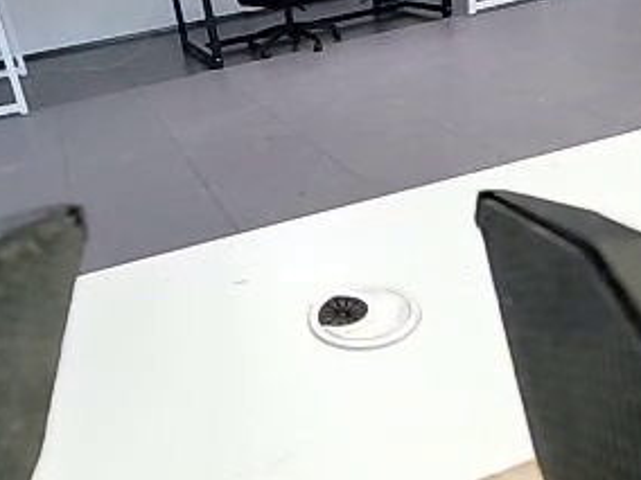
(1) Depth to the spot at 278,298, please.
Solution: I'd estimate 41.8 cm.
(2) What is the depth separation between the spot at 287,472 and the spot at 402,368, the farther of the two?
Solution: Around 5.3 cm deeper.
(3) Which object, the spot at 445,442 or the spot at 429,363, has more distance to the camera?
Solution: I think the spot at 429,363.
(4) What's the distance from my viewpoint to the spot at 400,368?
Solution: 35.5 cm, roughly.
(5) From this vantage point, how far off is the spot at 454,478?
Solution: Close to 29.1 cm.
